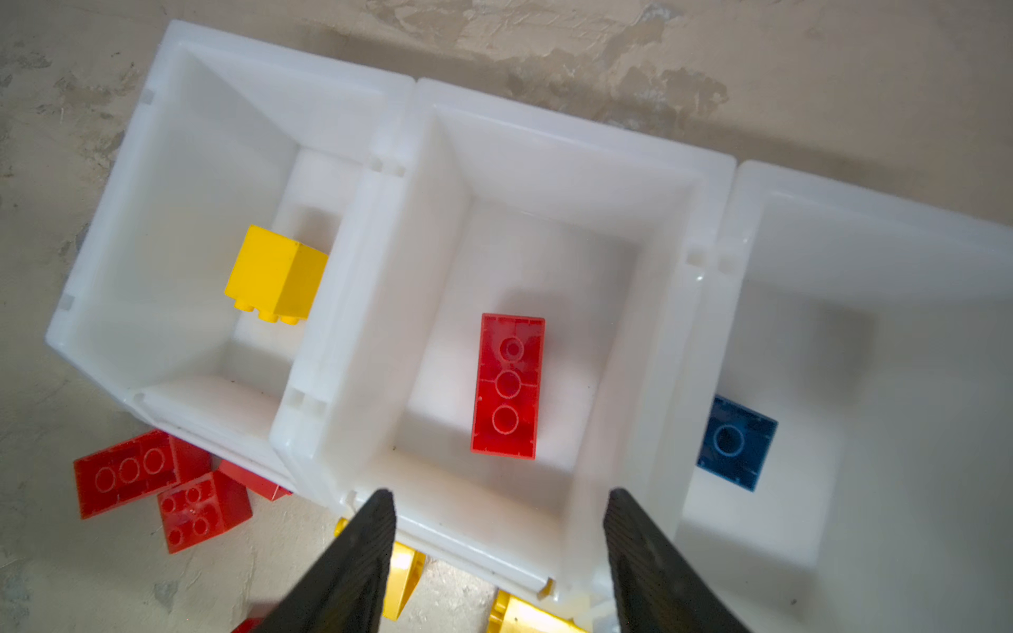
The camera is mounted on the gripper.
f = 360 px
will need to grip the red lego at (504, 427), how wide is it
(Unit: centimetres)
Approximately 3.1 cm
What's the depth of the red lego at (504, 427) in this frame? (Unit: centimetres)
Approximately 17.4 cm
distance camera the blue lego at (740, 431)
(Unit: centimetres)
Approximately 16.2 cm
